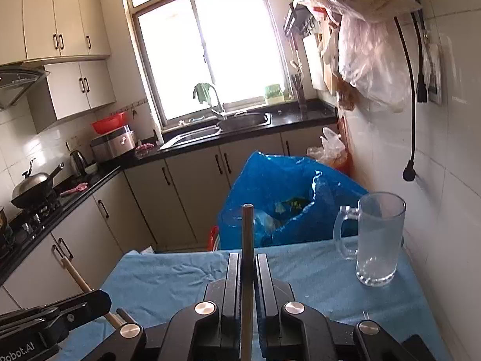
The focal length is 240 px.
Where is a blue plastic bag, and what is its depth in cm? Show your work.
Pixel: (296, 196)
Opposite edges: (225, 201), (366, 190)
Size in the image = sqrt((366 - 225)**2 + (201 - 190)**2) = 141 px
Physical size ~ 43.0 cm
Depth = focal length * physical size / size in the image = 240 * 43.0 / 141 = 73.2 cm
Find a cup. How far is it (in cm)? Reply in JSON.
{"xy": [381, 207], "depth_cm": 34.6}
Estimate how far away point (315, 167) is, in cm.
72.1
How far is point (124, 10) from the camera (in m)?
1.422
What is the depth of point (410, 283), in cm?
33.6
